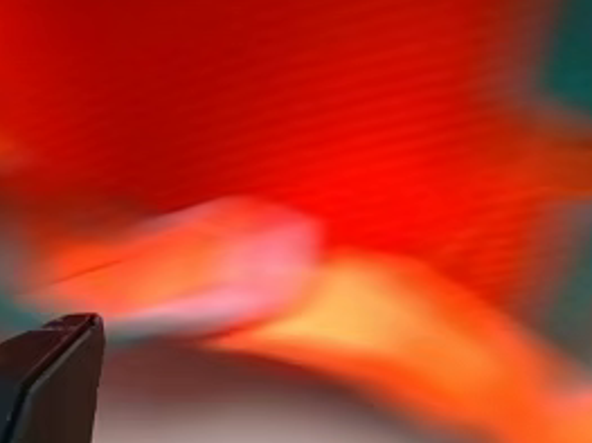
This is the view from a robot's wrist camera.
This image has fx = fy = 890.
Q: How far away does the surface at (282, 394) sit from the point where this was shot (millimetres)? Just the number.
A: 269
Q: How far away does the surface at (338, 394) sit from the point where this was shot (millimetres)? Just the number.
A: 270
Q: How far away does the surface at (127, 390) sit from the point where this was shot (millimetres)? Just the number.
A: 268
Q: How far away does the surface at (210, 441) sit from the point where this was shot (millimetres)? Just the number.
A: 260
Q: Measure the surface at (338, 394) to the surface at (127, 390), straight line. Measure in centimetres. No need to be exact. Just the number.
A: 6
